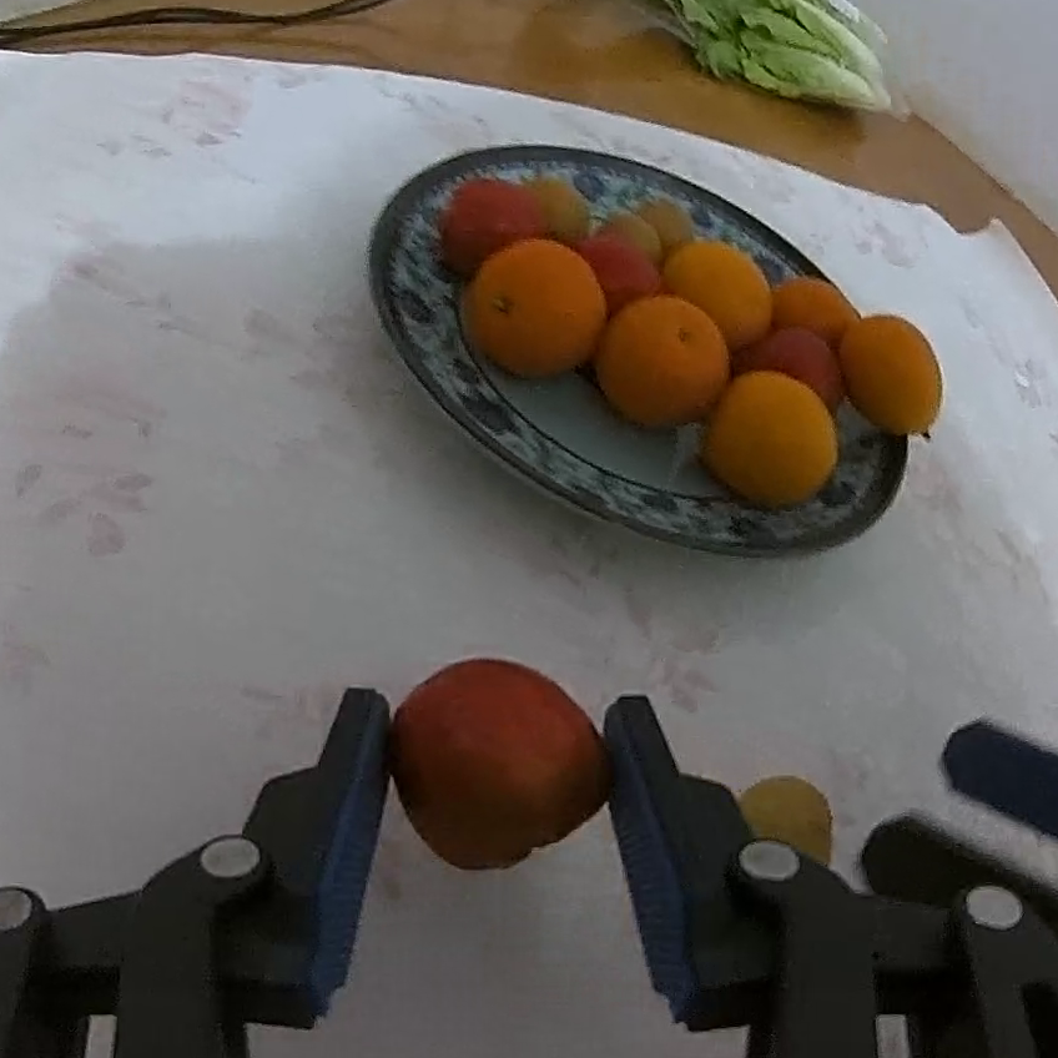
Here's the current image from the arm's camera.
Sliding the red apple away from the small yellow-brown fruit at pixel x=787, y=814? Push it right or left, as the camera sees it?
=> left
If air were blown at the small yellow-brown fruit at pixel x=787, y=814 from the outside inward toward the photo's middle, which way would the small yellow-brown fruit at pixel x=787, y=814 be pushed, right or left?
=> left
